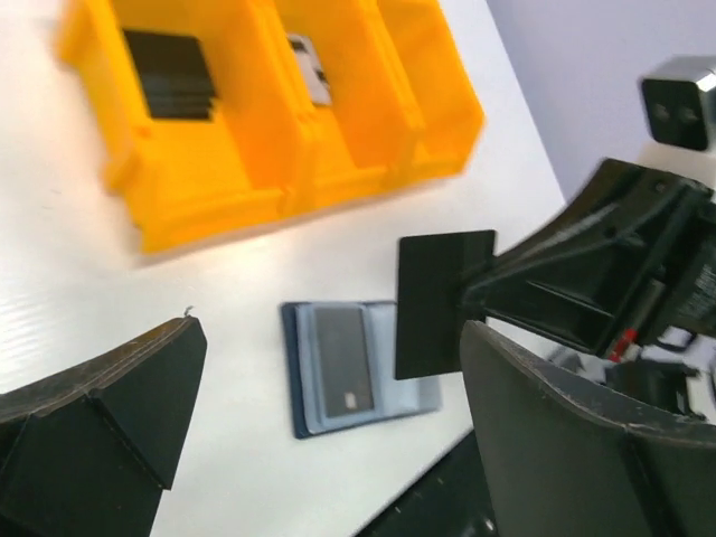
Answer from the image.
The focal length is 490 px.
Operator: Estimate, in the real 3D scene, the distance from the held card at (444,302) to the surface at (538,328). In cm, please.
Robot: 5.2
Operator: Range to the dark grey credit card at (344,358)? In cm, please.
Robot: 39.1
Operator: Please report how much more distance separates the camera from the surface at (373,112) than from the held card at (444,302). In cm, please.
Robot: 17.6
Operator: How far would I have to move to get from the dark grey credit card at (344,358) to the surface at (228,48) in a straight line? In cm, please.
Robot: 25.6
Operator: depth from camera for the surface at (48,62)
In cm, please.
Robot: 30.8
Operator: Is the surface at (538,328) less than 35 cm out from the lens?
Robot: yes
